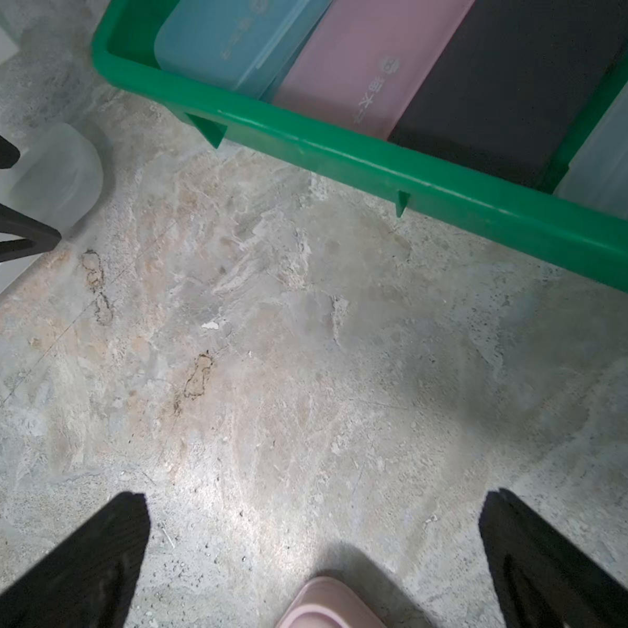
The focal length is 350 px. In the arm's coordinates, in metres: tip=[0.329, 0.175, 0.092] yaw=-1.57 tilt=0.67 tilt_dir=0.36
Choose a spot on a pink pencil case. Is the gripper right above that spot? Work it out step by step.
Pink pencil case: at (327, 606)
Spot straight below the gripper: (354, 445)
Gap right in the picture ~ -0.009 m
Gap up in the picture ~ -0.058 m
Picture right, in the arm's axes = (cos(yaw), sin(yaw)) = (cos(-1.57), sin(-1.57)) = (0.001, -1.000)
Picture up, in the arm's axes = (-sin(yaw), cos(yaw)) = (1.000, 0.001)
Move = gap right * picture right + gap up * picture up = -0.009 * (0.001, -1.000) + (-0.058) * (1.000, 0.001) = (-0.058, 0.009) m
New position = tip + move = (0.329, 0.175) + (-0.058, 0.009) = (0.271, 0.184) m
Distance to move = sqrt((-0.058)**2 + 0.009**2) = 0.059 m
Lined up (within 0.02 m)? 0.059 >= 0.02, so no
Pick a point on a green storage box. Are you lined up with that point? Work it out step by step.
Green storage box: at (449, 200)
Spot straight below the gripper: (354, 445)
Gap right in the picture ~ 0.044 m
Gap up in the picture ~ 0.095 m
Picture right, in the arm's axes = (cos(yaw), sin(yaw)) = (cos(-1.57), sin(-1.57)) = (0.001, -1.000)
Picture up, in the arm's axes = (-sin(yaw), cos(yaw)) = (1.000, 0.001)
Move = gap right * picture right + gap up * picture up = 0.044 * (0.001, -1.000) + 0.095 * (1.000, 0.001) = (0.095, -0.044) m
New position = tip + move = (0.329, 0.175) + (0.095, -0.044) = (0.424, 0.131) m
Distance to move = sqrt(0.095**2 + (-0.044)**2) = 0.105 m
Lined up (within 0.02 m)? 0.105 >= 0.02, so no
